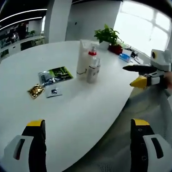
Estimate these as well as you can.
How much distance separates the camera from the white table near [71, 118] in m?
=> 0.217 m
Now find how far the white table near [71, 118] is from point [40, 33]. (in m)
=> 4.454 m
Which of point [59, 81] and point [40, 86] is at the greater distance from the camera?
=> point [59, 81]
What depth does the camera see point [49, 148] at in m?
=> 0.132 m
